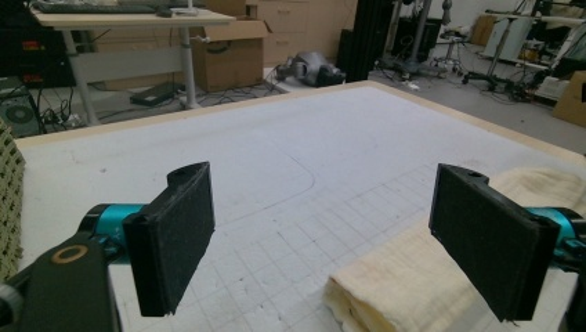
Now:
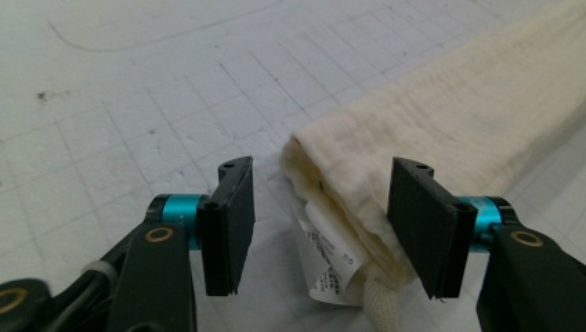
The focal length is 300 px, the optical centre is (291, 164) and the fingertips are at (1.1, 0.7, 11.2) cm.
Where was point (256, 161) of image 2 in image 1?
[307, 297]
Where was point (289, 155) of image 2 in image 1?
[329, 291]
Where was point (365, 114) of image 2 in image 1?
[372, 262]
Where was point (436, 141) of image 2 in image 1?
[420, 274]
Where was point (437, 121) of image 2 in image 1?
[420, 263]
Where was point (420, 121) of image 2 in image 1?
[409, 264]
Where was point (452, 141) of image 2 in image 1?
[431, 274]
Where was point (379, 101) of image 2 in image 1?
[381, 253]
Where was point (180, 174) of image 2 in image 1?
[261, 307]
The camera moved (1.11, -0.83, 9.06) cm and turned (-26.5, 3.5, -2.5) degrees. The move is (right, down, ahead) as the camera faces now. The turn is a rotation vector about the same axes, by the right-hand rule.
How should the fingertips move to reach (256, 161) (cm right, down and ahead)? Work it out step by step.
Same point in image 1: (307, 297)
Lens distortion: small
Without the rotation = (307, 297) rotated by (26.5, -3.5, 2.5) degrees = (285, 151)
Shift in x = 285 − 256 = 29 px
Pixels from centre = 285 − 291 = -6 px
Depth = (focal length × move right − pixels from centre × move ahead) / shift = (300 × 1.11 − (-6) × 9.06) / 29 = (333 − (-54.36)) / 29 = 387.36 / 29 = 13.4 cm
Right of the camera = (x − centre x) × depth / focal length = (256 − 291) × 13.4 / 300 = -1.6 cm
Down from the camera = (y − centre y) × depth / focal length = (161 − 164) × 13.4 / 300 = -0.1 cm
From the fingertips = (right, down, depth) − fingertips = (-1.6, -0.1, 13.4) − (1.1, 0.7, 11.2) = (-2.7, -0.8, 2.2) cm
Is that point where the fingertips would close? no
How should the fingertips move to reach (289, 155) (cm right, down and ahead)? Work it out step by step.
Same point in image 1: (329, 291)
Lens distortion: small
Without the rotation = (329, 291) rotated by (26.5, -3.5, 2.5) degrees = (306, 146)
Shift in x = 306 − 289 = 17 px
Pixels from centre = 306 − 291 = 15 px
Depth = (focal length × move right − pixels from centre × move ahead) / shift = (300 × 1.11 − 15 × 9.06) / 17 = (333 − 135.9) / 17 = 197.1 / 17 = 11.6 cm
Right of the camera = (x − centre x) × depth / focal length = (289 − 291) × 11.6 / 300 = -0.1 cm
Down from the camera = (y − centre y) × depth / focal length = (155 − 164) × 11.6 / 300 = -0.3 cm
From the fingertips = (right, down, depth) − fingertips = (-0.1, -0.3, 11.6) − (1.1, 0.7, 11.2) = (-1.2, -1.0, 0.4) cm
Is that point where the fingertips would close? maybe
